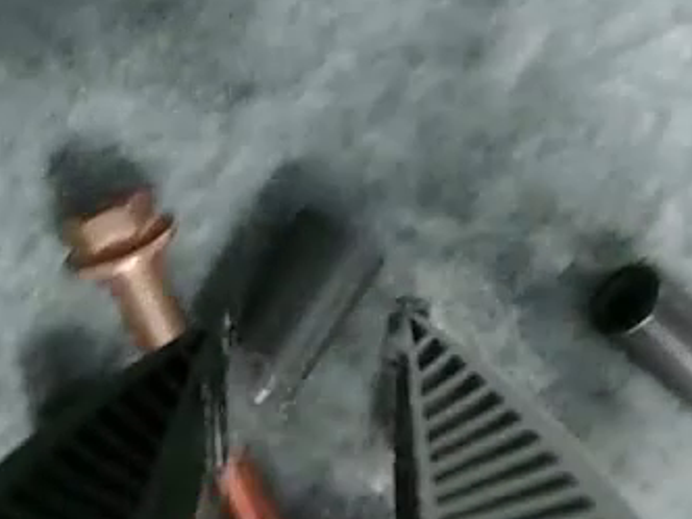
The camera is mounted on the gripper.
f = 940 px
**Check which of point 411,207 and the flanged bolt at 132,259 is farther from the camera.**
point 411,207

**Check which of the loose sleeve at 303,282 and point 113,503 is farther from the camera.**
the loose sleeve at 303,282

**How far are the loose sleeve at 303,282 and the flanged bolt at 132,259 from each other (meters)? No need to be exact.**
about 0.03 meters

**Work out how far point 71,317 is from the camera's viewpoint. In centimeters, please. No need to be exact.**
about 16 centimeters

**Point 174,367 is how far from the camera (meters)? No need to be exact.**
about 0.12 meters

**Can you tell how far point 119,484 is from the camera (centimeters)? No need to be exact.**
about 10 centimeters

